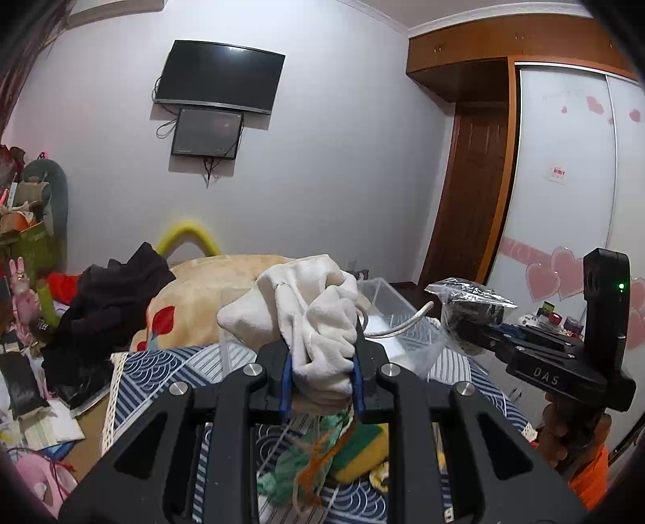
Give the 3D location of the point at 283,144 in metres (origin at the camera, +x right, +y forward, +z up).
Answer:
(-0.248, 1.434, 0.738)

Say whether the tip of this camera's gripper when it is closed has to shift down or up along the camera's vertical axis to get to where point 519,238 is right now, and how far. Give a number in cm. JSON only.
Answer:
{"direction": "up", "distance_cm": 15.6}

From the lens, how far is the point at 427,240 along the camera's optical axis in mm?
2323

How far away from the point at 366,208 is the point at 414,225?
623 mm

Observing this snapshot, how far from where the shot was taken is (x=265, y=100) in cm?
122.1

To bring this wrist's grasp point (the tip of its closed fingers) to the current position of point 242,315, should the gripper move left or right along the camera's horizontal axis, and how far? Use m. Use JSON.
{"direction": "left", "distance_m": 0.037}

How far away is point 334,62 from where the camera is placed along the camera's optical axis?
1328 millimetres

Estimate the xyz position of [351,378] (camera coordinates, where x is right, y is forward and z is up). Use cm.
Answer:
(1.1, 8.7, -4.5)

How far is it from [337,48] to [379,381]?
1969 mm

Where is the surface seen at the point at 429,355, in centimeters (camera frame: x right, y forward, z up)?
(13.0, 26.6, -11.5)

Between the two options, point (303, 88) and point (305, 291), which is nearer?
point (305, 291)

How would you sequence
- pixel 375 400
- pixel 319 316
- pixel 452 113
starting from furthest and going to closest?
pixel 452 113 > pixel 319 316 > pixel 375 400

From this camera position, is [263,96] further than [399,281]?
No

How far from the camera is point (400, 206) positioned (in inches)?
81.03

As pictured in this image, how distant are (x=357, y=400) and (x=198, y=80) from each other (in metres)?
1.57

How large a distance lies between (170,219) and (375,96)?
1.69 meters

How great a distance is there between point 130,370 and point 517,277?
5.025 feet

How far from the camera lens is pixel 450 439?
5.6cm

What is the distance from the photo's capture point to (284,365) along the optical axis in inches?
3.28

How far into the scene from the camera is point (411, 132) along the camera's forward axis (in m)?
1.83

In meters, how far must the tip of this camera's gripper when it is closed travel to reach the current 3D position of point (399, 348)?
0.23

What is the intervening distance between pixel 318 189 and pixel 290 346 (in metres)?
1.66

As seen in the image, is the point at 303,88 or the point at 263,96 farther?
the point at 303,88

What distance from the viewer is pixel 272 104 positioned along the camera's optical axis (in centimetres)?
125.2

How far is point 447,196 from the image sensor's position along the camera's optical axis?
2.08m

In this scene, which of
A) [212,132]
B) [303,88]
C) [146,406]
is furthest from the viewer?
[303,88]

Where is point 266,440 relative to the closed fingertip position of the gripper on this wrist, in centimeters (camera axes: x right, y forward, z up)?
(-5.6, 6.7, -14.6)
